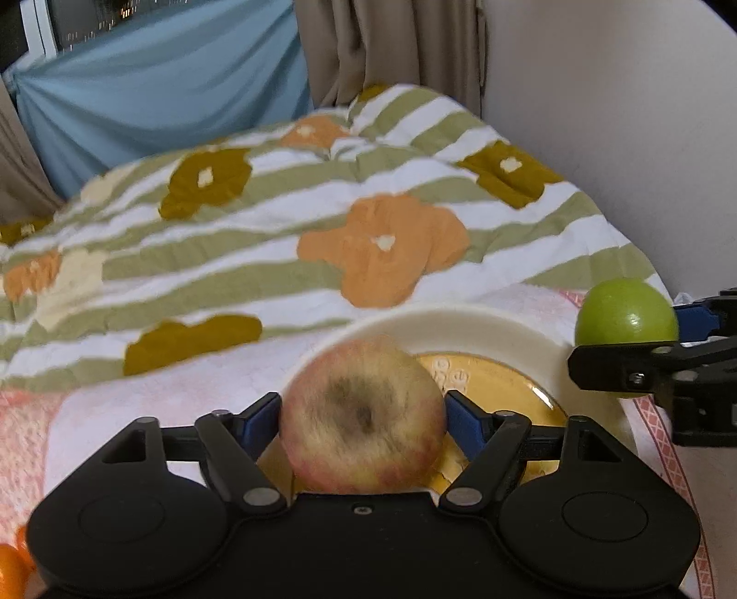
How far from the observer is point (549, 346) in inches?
6.95

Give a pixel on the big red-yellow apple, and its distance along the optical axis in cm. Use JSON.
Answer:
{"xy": [364, 415], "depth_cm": 12.0}

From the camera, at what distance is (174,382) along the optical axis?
0.736 feet

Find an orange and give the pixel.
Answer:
(11, 569)

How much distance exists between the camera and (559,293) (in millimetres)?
251

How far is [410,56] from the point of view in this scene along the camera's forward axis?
0.860m

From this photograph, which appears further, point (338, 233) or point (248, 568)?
point (338, 233)

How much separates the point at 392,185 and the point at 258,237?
27.1 cm

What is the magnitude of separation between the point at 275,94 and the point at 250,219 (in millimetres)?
794

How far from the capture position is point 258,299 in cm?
50.0

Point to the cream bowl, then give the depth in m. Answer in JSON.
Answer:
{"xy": [483, 330], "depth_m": 0.194}

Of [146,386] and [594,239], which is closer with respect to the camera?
[146,386]

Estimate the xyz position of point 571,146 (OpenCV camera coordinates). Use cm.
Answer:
(59.3, -49.8, 75.7)

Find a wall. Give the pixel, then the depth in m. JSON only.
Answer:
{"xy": [622, 114], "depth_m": 0.532}

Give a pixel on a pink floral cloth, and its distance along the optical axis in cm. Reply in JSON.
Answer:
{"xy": [153, 391], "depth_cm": 21.7}

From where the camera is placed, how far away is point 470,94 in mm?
1024

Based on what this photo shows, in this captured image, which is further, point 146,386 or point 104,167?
point 104,167

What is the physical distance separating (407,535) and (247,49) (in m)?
1.367

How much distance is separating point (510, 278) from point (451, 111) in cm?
56.1

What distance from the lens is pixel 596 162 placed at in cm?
69.4

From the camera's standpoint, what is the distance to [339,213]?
0.609m

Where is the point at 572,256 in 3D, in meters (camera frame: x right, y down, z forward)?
(0.333, -0.103, 0.468)
